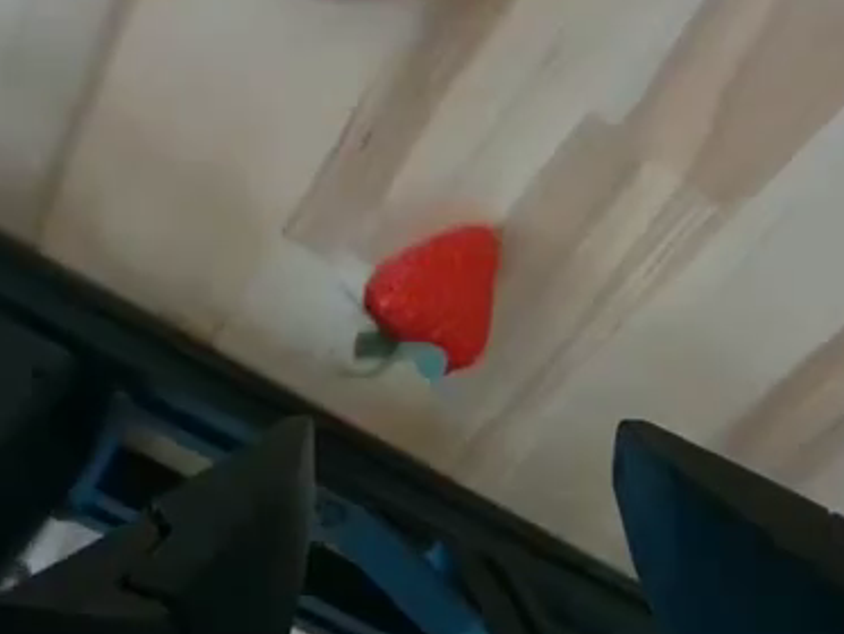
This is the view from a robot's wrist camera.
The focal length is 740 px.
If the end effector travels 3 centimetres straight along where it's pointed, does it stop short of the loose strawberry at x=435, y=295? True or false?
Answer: True.
